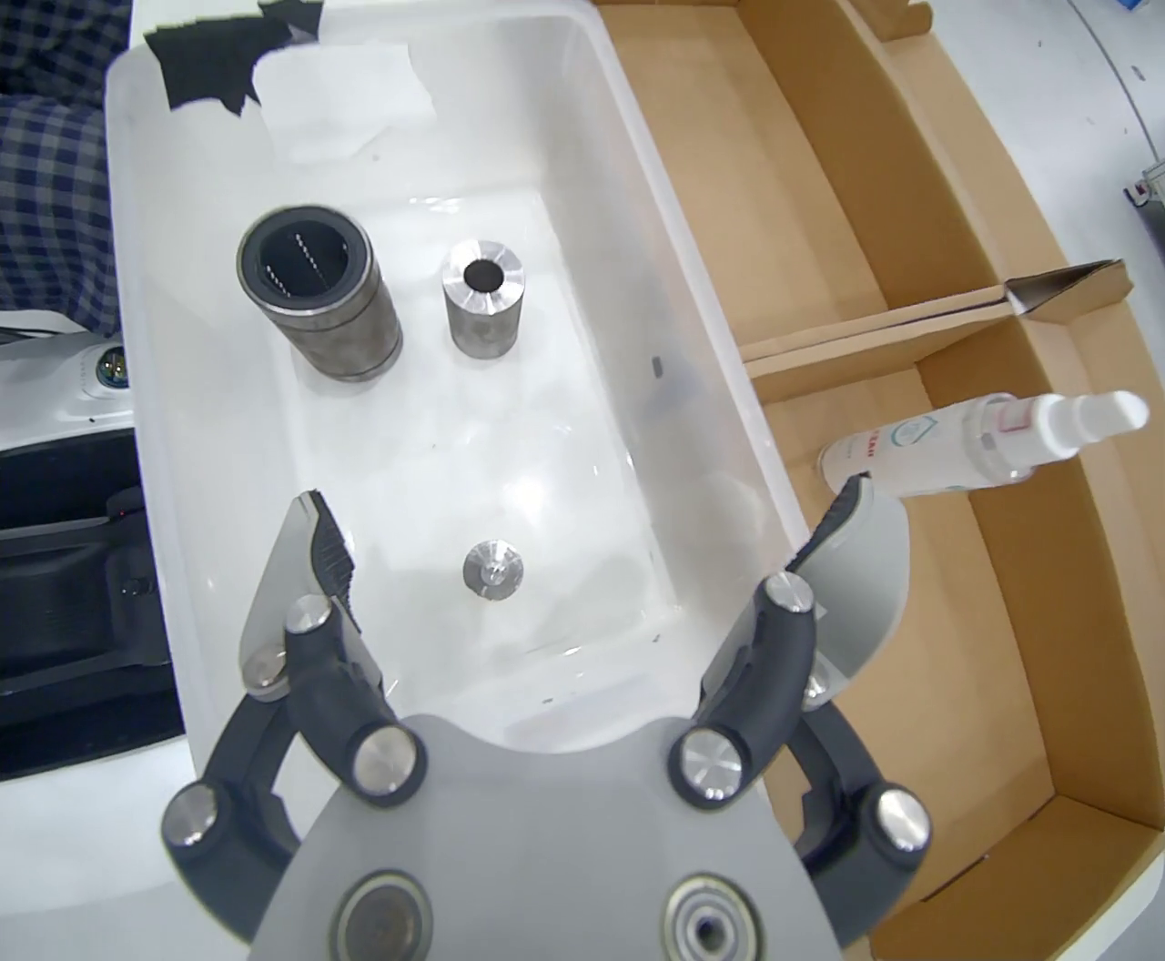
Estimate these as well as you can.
The distance from the camera to the white spray bottle seen at column 984, row 440 is 0.17 meters.
A grasp on the steel bushing seen at column 483, row 308 requires a jaw opening of about 0.03 meters.
The length of the steel bushing seen at column 483, row 308 is about 0.06 meters.
The picture puts the steel bushing seen at column 483, row 308 at a depth of 0.19 meters.
